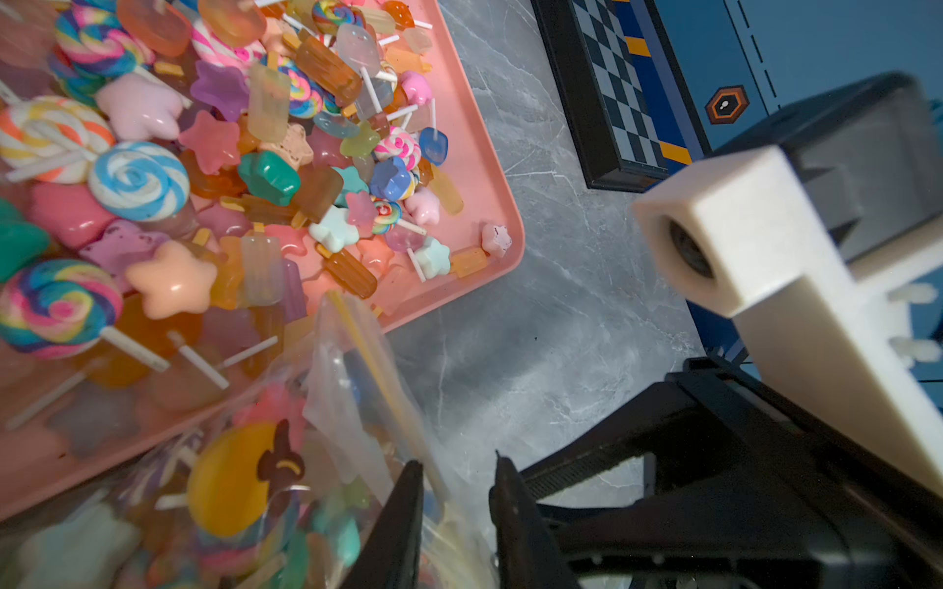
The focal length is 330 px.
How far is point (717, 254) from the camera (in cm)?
7.4
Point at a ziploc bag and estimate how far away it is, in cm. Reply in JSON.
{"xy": [250, 504], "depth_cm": 9.3}
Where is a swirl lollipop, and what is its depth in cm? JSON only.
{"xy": [139, 182], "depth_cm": 11.5}
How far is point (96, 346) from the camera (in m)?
0.10
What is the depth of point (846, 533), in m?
0.07
